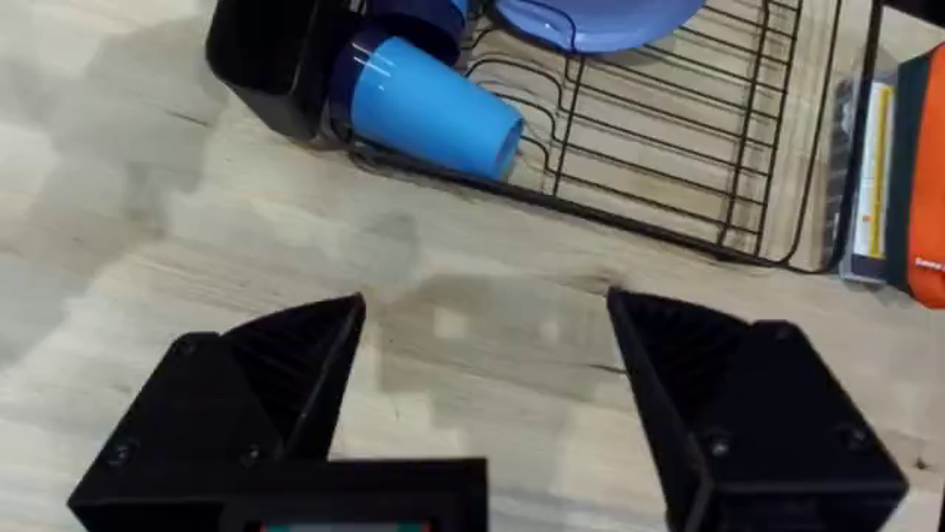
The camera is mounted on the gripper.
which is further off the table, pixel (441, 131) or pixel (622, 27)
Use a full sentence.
Of pixel (441, 131) and pixel (622, 27), pixel (441, 131) is higher.

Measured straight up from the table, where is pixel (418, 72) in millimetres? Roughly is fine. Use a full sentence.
Pixel (418, 72) is 97 mm above the table.

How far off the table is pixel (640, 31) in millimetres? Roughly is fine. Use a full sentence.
Measured up from the table, pixel (640, 31) is at 48 mm.

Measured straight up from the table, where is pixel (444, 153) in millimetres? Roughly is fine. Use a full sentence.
Pixel (444, 153) is 93 mm above the table.

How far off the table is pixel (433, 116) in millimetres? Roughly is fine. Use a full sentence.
Pixel (433, 116) is 100 mm above the table.

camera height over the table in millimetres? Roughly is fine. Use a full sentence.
The camera is 444 mm above the table.

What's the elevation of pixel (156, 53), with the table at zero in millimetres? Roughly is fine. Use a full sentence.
Pixel (156, 53) is 0 mm above the table.

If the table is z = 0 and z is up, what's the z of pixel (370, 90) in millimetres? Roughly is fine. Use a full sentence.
Measured up from the table, pixel (370, 90) is at 92 mm.

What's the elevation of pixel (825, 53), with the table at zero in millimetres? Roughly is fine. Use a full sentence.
Relative to the table, the height of pixel (825, 53) is 0 mm.

